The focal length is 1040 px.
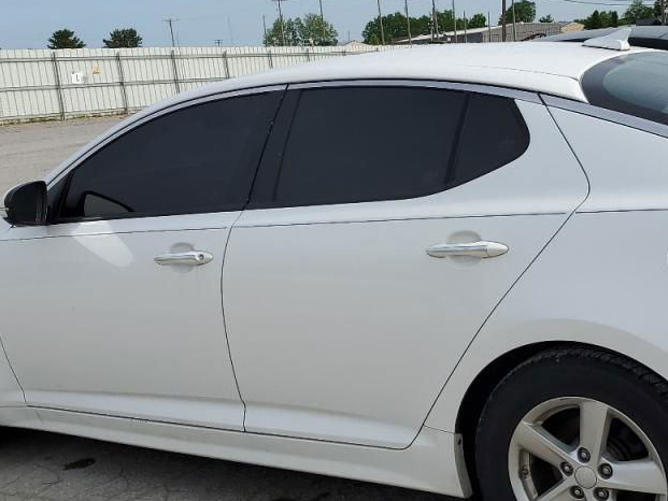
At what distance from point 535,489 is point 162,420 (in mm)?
1478

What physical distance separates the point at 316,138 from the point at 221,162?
417 mm

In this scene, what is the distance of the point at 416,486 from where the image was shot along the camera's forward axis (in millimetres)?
3264

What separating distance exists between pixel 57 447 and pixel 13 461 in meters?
0.21

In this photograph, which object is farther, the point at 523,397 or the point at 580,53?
the point at 580,53

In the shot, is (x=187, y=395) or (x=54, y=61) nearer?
(x=187, y=395)

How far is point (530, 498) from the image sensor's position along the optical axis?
3.02m

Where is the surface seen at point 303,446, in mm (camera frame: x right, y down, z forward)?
(-99, 658, 3488)

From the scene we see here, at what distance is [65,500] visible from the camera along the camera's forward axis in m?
4.16

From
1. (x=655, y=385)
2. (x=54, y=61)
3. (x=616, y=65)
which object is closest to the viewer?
(x=655, y=385)

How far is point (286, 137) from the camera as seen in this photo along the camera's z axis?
3641mm

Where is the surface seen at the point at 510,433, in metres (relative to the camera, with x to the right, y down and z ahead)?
(0.51, 0.53, 2.96)

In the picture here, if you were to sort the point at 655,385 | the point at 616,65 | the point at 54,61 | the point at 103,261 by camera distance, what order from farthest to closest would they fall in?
the point at 54,61 → the point at 103,261 → the point at 616,65 → the point at 655,385

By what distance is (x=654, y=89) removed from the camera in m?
3.12

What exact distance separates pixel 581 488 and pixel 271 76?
6.00ft

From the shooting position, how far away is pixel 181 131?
3.96 metres

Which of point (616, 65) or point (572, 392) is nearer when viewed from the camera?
point (572, 392)

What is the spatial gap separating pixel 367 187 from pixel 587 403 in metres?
1.01

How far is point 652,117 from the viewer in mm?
2909

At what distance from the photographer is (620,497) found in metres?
2.91

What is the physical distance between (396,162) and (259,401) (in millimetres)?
950

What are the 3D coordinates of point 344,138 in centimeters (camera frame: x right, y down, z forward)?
(4, -37, 348)

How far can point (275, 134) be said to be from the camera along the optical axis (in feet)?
12.1
